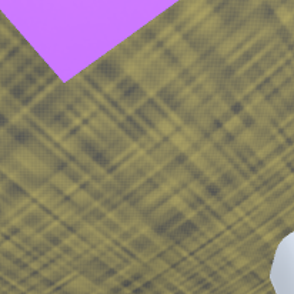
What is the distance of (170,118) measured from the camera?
0.146 meters

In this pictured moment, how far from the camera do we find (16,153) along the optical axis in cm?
14.5

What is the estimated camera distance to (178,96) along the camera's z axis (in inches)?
5.61

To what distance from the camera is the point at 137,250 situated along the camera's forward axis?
170 millimetres
